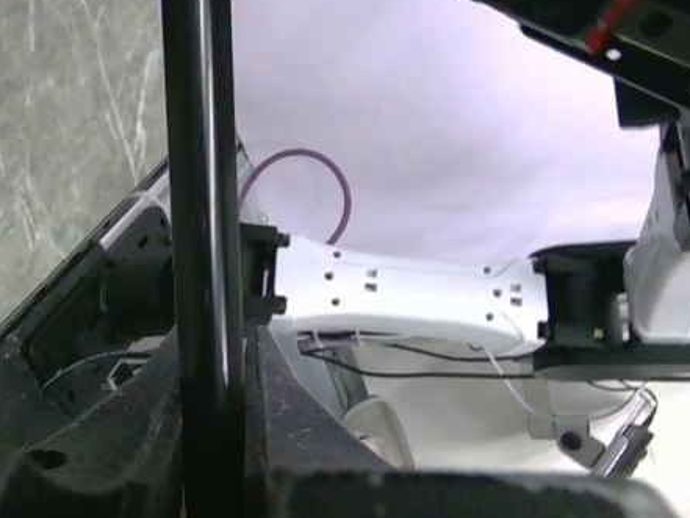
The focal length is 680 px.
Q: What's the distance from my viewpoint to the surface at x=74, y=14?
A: 20.6 inches
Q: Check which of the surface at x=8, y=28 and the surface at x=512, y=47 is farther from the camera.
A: The surface at x=512, y=47
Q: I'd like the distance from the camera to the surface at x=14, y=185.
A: 17.5 inches
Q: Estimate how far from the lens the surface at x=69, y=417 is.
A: 18.3 inches
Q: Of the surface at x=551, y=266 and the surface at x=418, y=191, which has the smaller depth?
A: The surface at x=551, y=266
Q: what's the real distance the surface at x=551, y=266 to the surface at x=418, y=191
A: 10.8 inches
